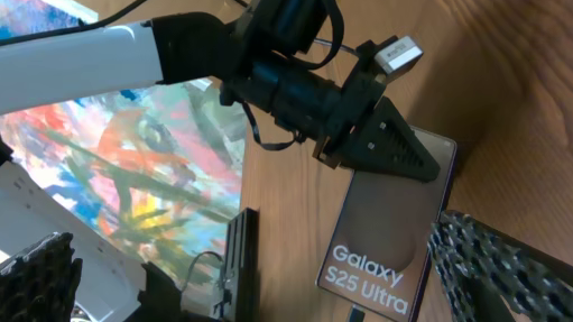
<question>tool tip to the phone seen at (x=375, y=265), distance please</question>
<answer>Distance is 0.243 meters.</answer>
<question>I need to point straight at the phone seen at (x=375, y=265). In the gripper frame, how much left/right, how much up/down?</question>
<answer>Go 0.110 meters to the right and 0.159 meters down.</answer>
